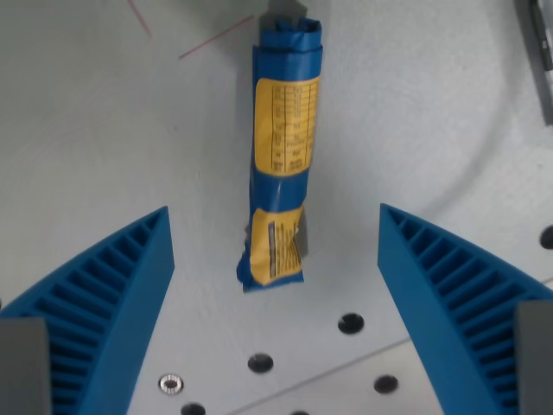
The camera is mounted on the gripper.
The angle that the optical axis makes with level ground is 65°.
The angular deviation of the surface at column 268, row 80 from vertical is 53°.
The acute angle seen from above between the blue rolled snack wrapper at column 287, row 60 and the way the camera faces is 6°.
